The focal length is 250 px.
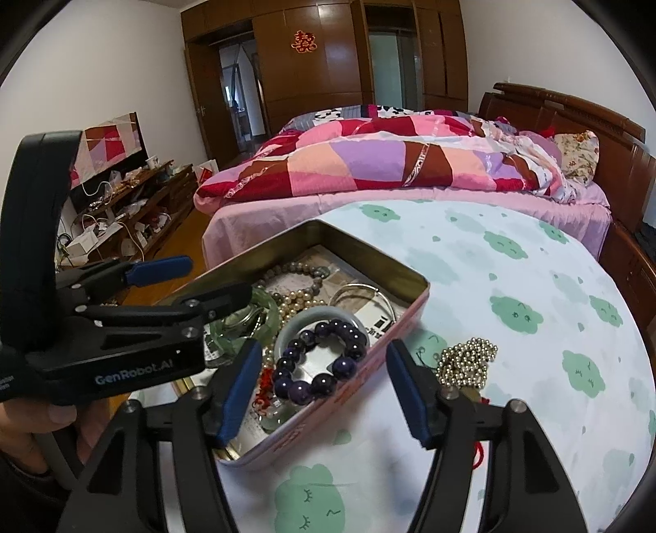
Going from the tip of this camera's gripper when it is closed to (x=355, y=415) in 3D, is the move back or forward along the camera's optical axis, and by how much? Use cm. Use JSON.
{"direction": "forward", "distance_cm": 2.9}

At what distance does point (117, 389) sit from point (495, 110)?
279.3 cm

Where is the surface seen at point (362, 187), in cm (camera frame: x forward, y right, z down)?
(75.3, 13.3, -29.1)

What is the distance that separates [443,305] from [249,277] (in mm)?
194

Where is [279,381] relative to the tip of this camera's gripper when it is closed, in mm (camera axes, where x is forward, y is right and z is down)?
(9, -25, 23)

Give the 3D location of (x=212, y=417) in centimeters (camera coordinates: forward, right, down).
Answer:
(6.4, -3.3, 4.3)

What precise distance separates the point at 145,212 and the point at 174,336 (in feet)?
6.052

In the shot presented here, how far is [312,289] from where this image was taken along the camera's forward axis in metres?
0.239

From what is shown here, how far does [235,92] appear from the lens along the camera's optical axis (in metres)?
3.164

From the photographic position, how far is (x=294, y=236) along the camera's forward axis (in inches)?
10.23

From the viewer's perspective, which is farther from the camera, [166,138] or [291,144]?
[166,138]

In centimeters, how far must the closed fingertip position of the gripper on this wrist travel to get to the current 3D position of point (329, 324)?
6.5

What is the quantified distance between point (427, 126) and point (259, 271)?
3.568 ft

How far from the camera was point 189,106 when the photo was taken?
222.0cm

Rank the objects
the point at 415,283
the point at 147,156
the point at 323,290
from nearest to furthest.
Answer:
the point at 415,283
the point at 323,290
the point at 147,156

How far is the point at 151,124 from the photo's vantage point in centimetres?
164.7

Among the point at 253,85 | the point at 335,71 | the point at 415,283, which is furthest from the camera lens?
the point at 253,85

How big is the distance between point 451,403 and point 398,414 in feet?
0.341

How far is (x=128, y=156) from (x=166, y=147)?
70.0 centimetres

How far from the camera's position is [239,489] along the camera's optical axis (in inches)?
4.55

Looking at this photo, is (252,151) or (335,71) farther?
(252,151)

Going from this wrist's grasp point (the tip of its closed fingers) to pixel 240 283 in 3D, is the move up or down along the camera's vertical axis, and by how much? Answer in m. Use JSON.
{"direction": "up", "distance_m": 0.035}

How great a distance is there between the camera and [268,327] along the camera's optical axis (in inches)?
7.31

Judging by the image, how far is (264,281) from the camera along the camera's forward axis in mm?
254

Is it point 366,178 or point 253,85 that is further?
point 253,85

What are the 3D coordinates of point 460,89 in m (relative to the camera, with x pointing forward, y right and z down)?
(2.130, 1.785, -2.420)

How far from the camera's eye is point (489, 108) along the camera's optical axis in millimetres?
1604
